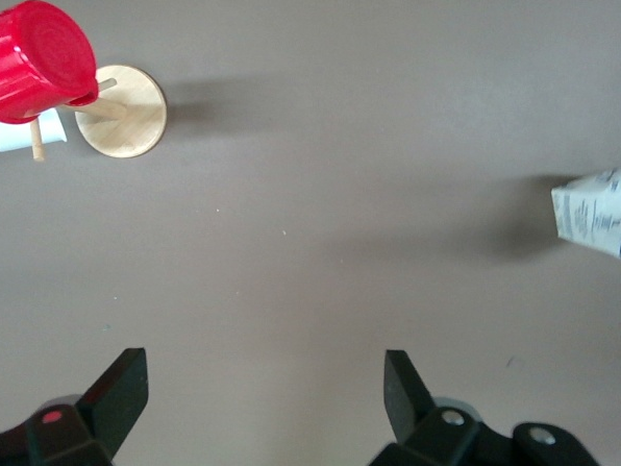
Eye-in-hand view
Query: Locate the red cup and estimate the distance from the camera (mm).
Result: <23, 58>, 256 mm
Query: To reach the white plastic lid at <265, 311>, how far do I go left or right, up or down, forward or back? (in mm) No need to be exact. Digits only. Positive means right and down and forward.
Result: white plastic lid not visible
